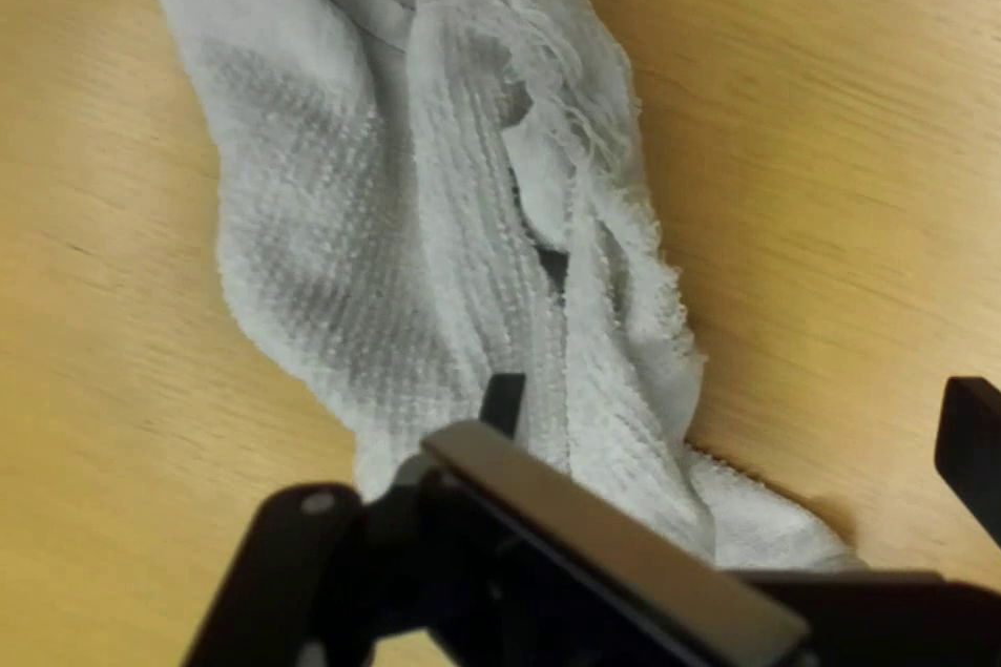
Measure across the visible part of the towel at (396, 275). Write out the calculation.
Actual span ≈ 12.7 cm
Edges: (253, 341), (643, 164)
Span in pixels = √((643 - 253)² + (341 - 164)²) = 428 px
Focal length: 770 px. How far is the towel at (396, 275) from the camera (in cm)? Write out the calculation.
Depth = focal length · actual span / span in pixels = 770 · 12.7 / 428 = 22.8 cm
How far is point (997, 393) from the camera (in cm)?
14.9
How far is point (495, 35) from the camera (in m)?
0.22
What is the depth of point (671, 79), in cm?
25.3
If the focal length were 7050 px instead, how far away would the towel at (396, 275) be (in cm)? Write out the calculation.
Depth = focal length · actual span / span in pixels = 7050 · 12.7 / 428 = 209.2 cm
